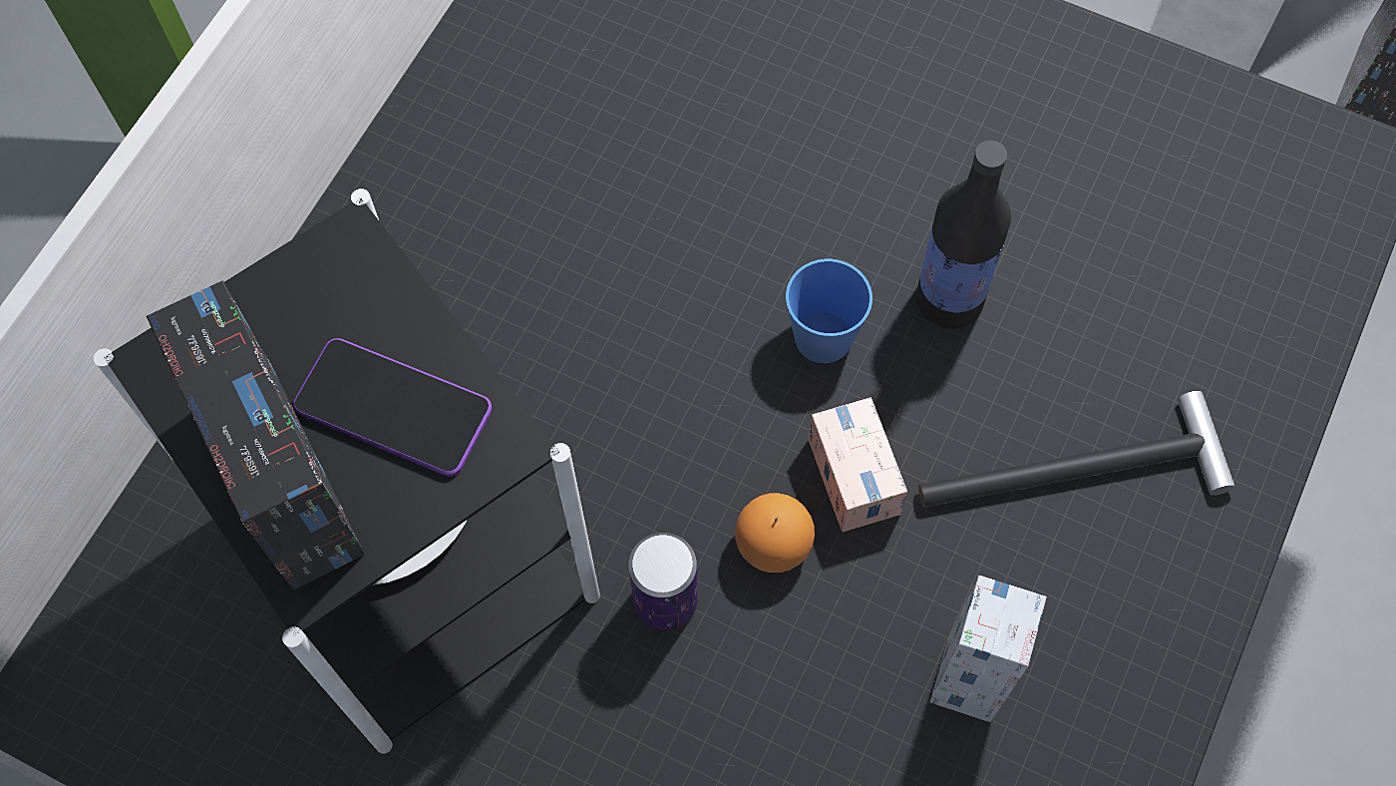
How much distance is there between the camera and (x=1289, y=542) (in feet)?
8.727

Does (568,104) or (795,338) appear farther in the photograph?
(568,104)

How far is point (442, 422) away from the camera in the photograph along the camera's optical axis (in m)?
1.370

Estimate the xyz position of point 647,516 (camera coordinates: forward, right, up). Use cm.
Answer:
(176.6, -5.3, -13.0)

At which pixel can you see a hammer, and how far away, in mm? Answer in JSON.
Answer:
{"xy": [1100, 462], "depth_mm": 1760}

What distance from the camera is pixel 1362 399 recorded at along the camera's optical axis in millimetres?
2759

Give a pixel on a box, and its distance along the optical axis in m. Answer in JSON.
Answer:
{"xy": [254, 436], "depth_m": 1.202}

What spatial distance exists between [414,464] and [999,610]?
0.536 metres

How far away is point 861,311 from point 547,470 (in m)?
0.376

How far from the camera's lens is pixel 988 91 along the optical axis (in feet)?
6.491

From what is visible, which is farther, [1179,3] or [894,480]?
[1179,3]

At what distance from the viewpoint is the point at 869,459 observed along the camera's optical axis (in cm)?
171.5

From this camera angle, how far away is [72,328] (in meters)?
1.563

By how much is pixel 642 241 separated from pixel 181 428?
666 millimetres

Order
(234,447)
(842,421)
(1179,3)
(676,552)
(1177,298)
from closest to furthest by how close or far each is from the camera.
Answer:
(234,447) → (676,552) → (842,421) → (1177,298) → (1179,3)

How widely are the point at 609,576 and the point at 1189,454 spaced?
625 millimetres

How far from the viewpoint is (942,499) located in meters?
1.749

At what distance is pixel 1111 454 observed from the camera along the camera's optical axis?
1763 mm

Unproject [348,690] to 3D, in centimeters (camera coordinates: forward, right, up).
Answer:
(146.8, -30.7, -26.1)
